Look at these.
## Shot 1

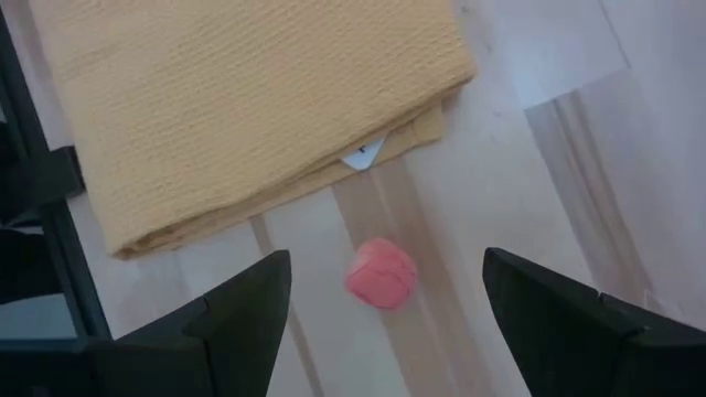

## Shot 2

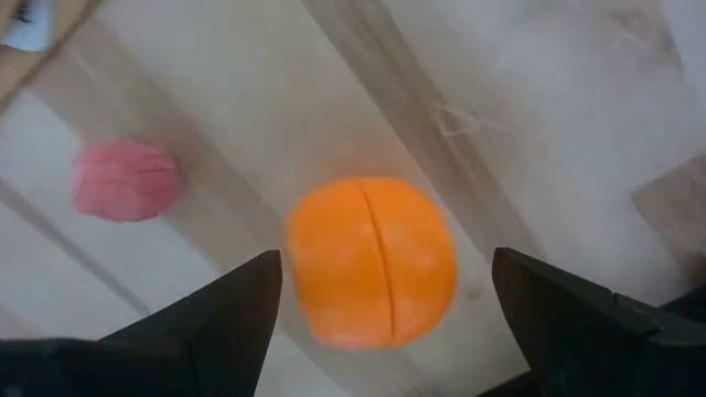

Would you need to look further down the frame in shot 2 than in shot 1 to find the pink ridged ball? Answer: No.
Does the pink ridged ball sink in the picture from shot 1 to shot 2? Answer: No.
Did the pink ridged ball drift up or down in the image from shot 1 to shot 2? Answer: Up.
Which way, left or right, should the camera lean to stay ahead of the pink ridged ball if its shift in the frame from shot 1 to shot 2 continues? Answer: Left.
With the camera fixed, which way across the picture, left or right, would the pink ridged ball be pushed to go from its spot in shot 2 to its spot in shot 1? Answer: Right.
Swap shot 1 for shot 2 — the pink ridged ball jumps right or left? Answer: Left.
